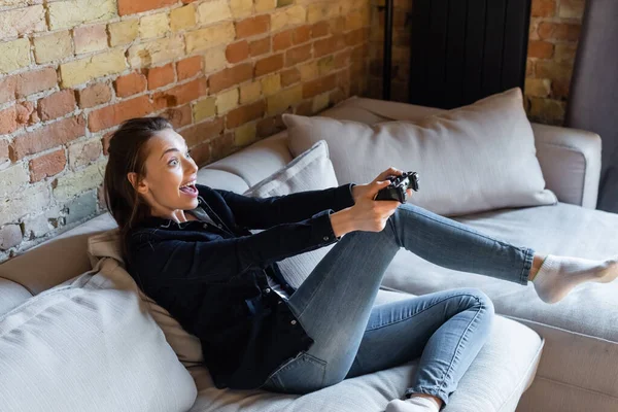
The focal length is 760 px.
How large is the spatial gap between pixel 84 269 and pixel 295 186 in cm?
60

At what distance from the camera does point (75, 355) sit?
1469mm

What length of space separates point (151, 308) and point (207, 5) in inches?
41.8

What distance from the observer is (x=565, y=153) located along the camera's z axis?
2596mm

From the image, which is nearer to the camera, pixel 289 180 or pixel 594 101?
pixel 289 180

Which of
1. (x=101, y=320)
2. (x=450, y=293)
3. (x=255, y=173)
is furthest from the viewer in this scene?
(x=255, y=173)

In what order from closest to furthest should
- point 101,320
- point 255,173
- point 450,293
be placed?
point 101,320, point 450,293, point 255,173

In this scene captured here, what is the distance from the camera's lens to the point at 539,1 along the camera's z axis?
9.43ft

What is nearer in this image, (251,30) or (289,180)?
(289,180)

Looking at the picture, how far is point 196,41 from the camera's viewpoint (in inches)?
91.7

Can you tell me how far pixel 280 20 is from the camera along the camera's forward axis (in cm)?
269

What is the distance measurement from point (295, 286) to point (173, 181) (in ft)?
1.41

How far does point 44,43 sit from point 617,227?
5.80 feet

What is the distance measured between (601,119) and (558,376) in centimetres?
117

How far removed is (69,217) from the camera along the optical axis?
6.64 feet

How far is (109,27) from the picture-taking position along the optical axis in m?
2.01

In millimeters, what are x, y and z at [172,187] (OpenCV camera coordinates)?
(-306, -40, 1712)

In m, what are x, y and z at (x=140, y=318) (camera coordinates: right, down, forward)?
(-0.36, 0.24, 1.62)

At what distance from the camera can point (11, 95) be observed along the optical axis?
5.81 feet

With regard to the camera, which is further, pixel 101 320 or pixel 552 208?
pixel 552 208

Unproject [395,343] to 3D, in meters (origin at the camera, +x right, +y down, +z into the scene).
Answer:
(0.21, 0.33, 1.82)

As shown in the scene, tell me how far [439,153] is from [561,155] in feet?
1.52

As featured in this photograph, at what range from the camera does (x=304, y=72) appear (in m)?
2.90
